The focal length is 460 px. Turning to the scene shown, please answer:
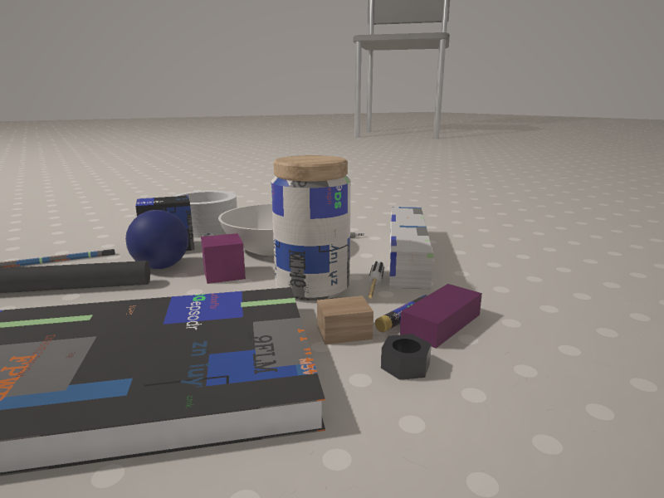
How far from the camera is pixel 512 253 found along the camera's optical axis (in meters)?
0.577

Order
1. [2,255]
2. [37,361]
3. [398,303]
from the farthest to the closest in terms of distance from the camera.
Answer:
[2,255]
[398,303]
[37,361]

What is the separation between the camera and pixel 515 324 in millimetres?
396

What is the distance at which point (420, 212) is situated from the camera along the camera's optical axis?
2.026 ft

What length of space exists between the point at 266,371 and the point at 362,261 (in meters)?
0.277

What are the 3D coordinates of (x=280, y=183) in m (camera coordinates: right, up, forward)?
(-0.046, 0.060, 0.416)

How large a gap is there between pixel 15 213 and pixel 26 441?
68.2cm

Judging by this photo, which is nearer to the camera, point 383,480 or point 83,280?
point 383,480

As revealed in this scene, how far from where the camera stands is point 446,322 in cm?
36.4

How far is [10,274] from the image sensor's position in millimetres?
450

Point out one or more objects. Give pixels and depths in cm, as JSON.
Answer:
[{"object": "block", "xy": [441, 314], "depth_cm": 36.8}, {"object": "ball", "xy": [157, 238], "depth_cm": 49.0}, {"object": "box", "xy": [409, 249], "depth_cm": 46.6}, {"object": "screwdriver", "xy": [375, 275], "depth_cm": 47.5}]

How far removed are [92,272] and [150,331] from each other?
16.4 cm

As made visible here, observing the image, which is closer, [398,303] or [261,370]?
[261,370]

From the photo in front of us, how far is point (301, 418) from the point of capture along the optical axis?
26.6cm

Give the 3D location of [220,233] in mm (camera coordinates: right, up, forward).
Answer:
(-158, 22, 654)

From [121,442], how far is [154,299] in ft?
0.537

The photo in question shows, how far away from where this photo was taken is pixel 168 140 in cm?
211.7

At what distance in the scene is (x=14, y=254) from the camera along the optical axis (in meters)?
0.577
